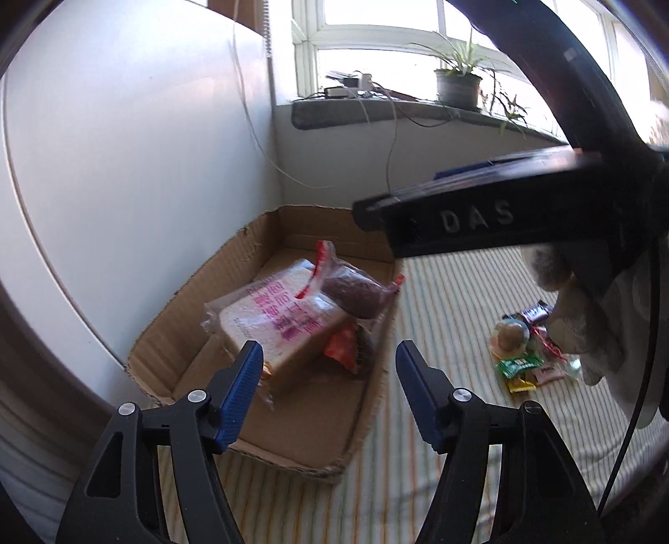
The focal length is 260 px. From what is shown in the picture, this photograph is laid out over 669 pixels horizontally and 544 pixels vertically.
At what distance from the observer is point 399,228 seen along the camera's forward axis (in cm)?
8.0

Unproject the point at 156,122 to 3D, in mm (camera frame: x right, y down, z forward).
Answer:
(-176, -157, 181)

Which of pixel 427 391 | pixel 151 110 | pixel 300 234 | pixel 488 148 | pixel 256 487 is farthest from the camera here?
pixel 488 148

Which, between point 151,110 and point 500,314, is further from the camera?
point 500,314

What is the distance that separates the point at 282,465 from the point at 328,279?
0.419ft

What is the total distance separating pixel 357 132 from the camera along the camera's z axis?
1.857 ft

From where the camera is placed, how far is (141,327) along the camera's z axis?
7.47 inches

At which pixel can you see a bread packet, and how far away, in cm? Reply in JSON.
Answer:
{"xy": [276, 331], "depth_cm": 18.5}

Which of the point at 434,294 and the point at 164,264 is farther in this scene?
the point at 434,294

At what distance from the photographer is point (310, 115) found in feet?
1.80

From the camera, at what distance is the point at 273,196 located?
1.981 feet

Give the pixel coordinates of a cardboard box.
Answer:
(201, 335)

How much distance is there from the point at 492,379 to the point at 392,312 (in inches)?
4.67

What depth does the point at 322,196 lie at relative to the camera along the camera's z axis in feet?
2.23

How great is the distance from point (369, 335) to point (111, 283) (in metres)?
0.22

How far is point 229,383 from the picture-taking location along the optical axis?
0.270ft

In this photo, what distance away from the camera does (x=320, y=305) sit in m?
0.21

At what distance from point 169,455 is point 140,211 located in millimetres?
213

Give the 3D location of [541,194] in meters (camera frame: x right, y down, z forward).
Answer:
(0.056, -0.022, 0.048)

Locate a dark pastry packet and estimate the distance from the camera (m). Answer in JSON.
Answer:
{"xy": [356, 293], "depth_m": 0.183}
